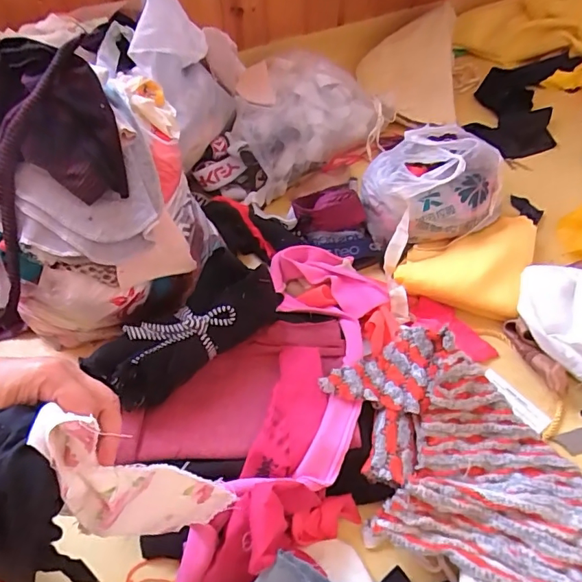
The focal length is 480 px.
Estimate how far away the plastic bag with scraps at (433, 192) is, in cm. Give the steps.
Endpoints: (359, 189), (501, 189)
Actual size ≈ 21.9 cm
Apparent size = 501 − 359 = 142 px
Depth = focal length × actual size / apparent size = 480 × 21.9 / 142 = 74.0 cm
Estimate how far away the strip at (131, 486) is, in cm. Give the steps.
Endpoints: (38, 412), (227, 509)
Actual size ≈ 16.6 cm
Apparent size = √((227 − 38)² + (509 − 412)²) = 212 px
Depth = focal length × actual size / apparent size = 480 × 16.6 / 212 = 37.6 cm
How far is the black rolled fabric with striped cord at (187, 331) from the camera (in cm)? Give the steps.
Endpoints: (113, 391), (266, 267)
Actual size ≈ 21.9 cm
Apparent size = √((266 − 113)² + (391 − 267)²) = 197 px
Depth = focal length × actual size / apparent size = 480 × 21.9 / 197 = 53.4 cm
